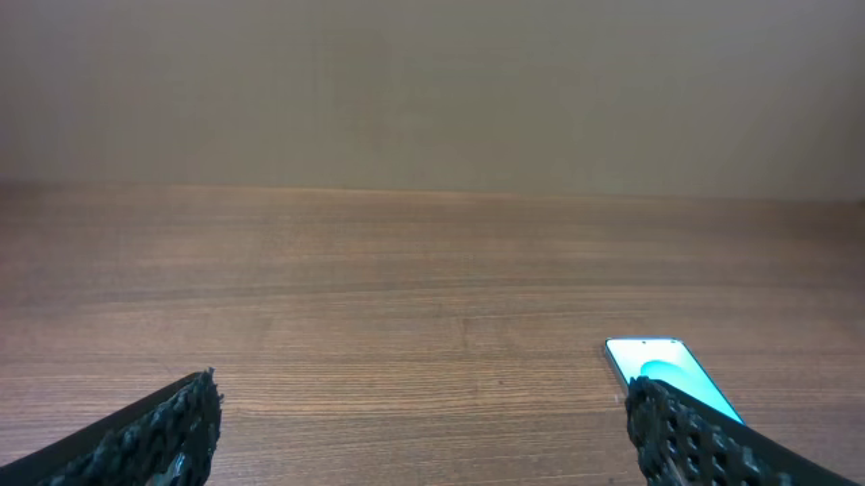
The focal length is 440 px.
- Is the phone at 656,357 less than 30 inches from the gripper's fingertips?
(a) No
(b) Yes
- (b) Yes
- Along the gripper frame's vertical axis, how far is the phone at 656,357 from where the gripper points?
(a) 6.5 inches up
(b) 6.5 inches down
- (b) 6.5 inches down
